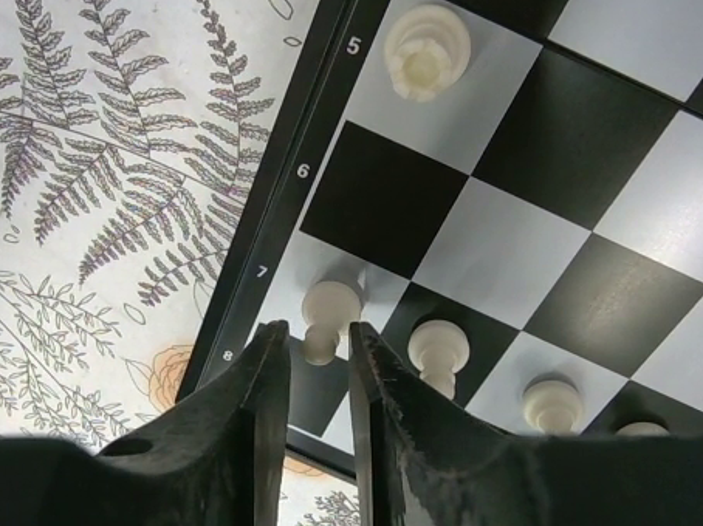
How far does the arm still need to advance before the fingertips are even with the small chequered black-bordered board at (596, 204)?
=> 0.7 in.
